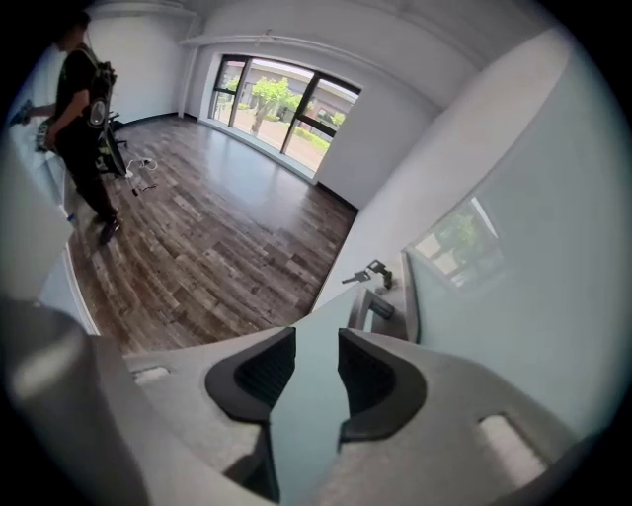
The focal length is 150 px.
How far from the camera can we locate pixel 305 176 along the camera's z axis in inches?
99.24

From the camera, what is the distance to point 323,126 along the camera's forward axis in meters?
2.114

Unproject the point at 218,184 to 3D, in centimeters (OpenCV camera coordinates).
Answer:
(-123.4, -84.0, 154.2)

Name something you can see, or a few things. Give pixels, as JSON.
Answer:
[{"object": "handle", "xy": [379, 307]}, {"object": "glass door", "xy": [514, 296]}, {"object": "key", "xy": [365, 275]}]

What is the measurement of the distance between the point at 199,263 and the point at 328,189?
2.226m

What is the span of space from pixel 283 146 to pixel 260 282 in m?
2.728

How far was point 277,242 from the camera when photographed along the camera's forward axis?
1475 mm

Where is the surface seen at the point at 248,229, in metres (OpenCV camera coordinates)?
(-0.705, -0.227, 1.398)

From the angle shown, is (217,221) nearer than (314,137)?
Yes

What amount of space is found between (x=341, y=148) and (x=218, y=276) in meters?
2.364

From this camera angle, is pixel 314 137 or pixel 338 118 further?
pixel 314 137

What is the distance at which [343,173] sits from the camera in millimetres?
2244

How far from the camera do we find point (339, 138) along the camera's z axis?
6.511 ft

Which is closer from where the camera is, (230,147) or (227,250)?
(227,250)

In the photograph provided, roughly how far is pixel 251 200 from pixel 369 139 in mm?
1852

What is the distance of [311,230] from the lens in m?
1.803

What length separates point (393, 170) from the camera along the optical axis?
73.51 inches

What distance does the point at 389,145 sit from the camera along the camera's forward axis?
172.6 cm
